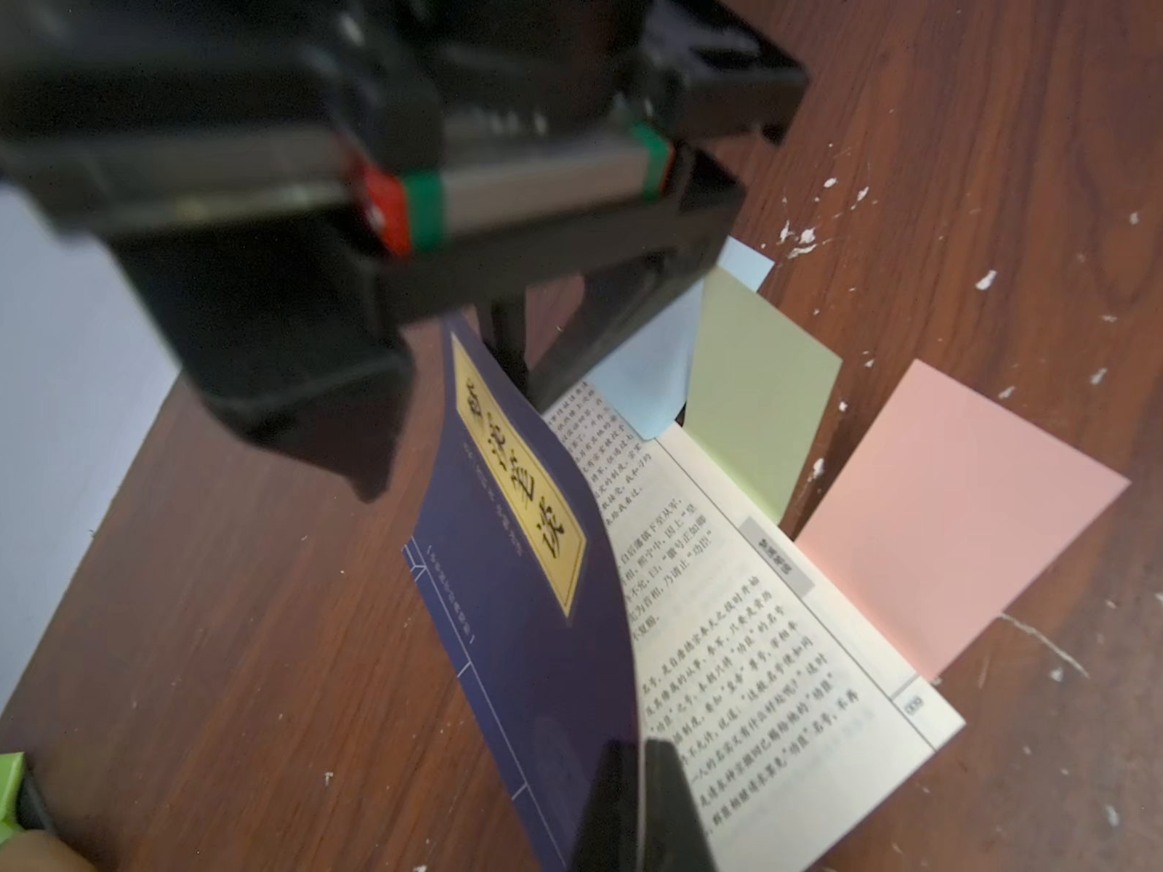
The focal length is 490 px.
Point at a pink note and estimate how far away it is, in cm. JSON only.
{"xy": [956, 513], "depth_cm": 14.6}
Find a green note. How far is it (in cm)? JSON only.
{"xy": [763, 392], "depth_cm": 18.0}
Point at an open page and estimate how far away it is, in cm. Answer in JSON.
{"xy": [760, 681], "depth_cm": 15.5}
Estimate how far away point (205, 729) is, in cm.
26.2
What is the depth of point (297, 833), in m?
0.216
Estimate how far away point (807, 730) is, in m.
0.146
